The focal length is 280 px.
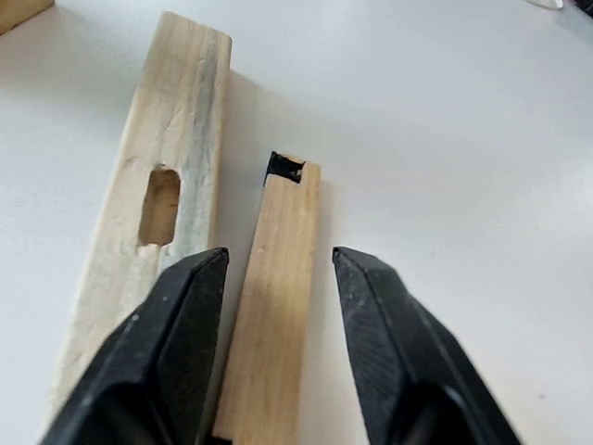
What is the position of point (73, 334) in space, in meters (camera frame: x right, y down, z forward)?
(-0.061, 0.027, 0.079)

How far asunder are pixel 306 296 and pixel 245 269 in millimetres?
32

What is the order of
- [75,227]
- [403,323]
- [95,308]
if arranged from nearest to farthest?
1. [403,323]
2. [95,308]
3. [75,227]

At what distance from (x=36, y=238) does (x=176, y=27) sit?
121 mm

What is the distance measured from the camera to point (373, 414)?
2.60 inches

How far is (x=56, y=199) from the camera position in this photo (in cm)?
11.0

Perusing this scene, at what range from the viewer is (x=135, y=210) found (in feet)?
0.33

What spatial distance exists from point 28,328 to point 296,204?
104 millimetres

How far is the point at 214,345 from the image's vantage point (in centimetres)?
8.8

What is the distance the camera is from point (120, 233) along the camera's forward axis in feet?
0.31

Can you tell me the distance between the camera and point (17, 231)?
0.334ft

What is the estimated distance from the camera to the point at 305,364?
113mm

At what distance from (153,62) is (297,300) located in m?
0.13

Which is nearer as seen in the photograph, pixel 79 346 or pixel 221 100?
pixel 79 346

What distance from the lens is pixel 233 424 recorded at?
0.274 feet

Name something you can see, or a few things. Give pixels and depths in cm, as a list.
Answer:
- short crossbar [283,279]: 10.8 cm

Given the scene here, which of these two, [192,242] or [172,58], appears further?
[172,58]

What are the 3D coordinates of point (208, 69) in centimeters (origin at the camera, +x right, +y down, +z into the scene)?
(-4.1, -8.3, 13.8)
